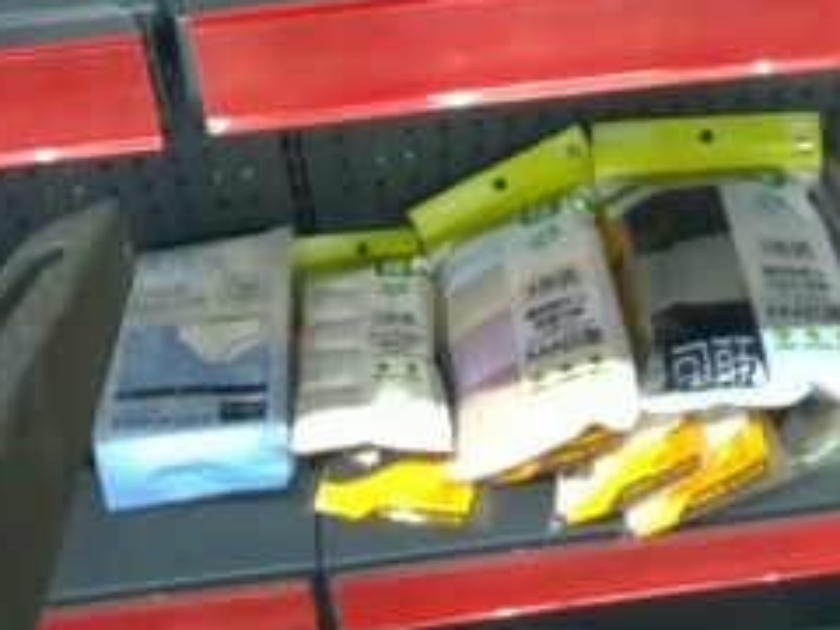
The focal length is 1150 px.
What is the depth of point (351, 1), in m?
0.37
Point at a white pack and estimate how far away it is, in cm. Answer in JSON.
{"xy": [369, 386], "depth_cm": 70.9}
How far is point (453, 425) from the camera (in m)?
0.70
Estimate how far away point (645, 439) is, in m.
0.66
